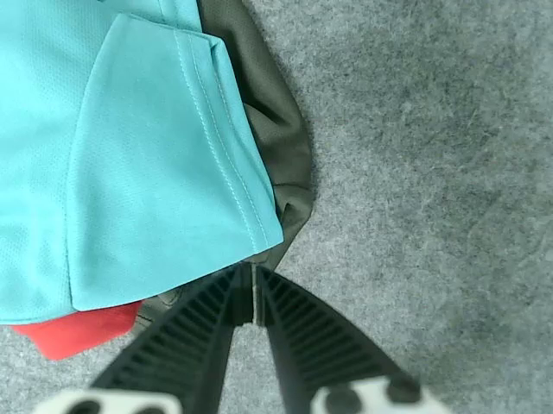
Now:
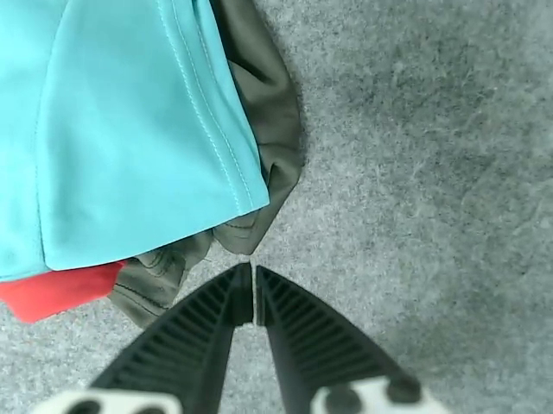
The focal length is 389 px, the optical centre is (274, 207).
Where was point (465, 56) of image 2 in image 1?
[471, 97]
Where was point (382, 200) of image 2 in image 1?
[390, 233]
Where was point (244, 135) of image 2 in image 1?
[259, 176]
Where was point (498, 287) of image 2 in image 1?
[504, 317]
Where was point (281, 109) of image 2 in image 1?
[294, 149]
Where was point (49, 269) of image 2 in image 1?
[75, 310]
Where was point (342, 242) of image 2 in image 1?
[352, 273]
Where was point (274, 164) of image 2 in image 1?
[288, 203]
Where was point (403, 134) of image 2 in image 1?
[412, 170]
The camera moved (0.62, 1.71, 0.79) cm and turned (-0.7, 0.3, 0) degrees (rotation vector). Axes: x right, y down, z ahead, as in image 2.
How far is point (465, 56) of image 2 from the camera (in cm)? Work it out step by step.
Match in image 1: (471, 97)
Lens distortion: small
Without the rotation = (471, 97) rotated by (0.7, -0.3, 0) degrees = (469, 92)
Disparity in y = 92 − 56 = 36 px
Pixels from centre = 92 − 207 = -115 px
Depth = (focal length × move down − pixels from centre × move ahead) / disparity = (389 × 1.71 − (-115) × 0.79) / 36 = (665.19 − (-90.85)) / 36 = 756.04 / 36 = 21.0 cm
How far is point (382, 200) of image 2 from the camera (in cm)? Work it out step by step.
Match in image 1: (390, 233)
Lens distortion: small
Without the rotation = (390, 233) rotated by (0.7, -0.3, 0) degrees = (388, 228)
Disparity in y = 228 − 200 = 28 px
Pixels from centre = 228 − 207 = 21 px
Depth = (focal length × move down − pixels from centre × move ahead) / disparity = (389 × 1.71 − 21 × 0.79) / 28 = (665.19 − 16.59) / 28 = 648.6 / 28 = 23.2 cm
